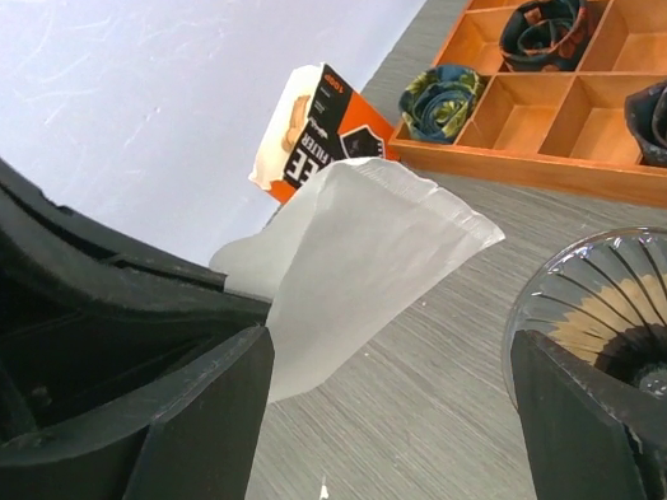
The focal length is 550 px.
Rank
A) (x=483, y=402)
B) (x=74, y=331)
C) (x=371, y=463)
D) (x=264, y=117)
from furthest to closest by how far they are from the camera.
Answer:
1. (x=264, y=117)
2. (x=371, y=463)
3. (x=483, y=402)
4. (x=74, y=331)

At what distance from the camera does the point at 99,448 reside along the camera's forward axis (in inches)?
2.85

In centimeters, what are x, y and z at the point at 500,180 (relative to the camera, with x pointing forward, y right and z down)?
(50.2, 15.7, -6.5)

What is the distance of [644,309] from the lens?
9.95 inches

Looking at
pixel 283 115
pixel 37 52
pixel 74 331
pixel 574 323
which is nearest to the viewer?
pixel 74 331

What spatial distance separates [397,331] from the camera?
50.6 cm

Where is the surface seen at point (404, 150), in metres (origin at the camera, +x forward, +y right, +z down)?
(0.560, 0.073, -0.100)

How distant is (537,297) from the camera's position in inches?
10.07

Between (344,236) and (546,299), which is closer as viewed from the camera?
(344,236)

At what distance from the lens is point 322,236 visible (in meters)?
0.154

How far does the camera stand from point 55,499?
0.200ft

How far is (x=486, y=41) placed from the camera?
60.3 cm

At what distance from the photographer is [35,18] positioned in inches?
22.94

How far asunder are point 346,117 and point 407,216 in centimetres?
41.9

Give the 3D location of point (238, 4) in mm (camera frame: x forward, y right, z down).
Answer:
(678, -109, -289)

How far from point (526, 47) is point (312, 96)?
0.205 m

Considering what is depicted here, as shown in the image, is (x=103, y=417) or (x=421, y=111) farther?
(x=421, y=111)

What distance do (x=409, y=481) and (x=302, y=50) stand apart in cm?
55.4

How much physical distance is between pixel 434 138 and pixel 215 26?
12.61 inches

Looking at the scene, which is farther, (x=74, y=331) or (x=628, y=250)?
(x=628, y=250)

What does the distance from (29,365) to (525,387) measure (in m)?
0.112

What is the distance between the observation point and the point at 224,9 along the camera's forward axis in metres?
0.671

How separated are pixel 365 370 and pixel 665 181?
0.296 meters
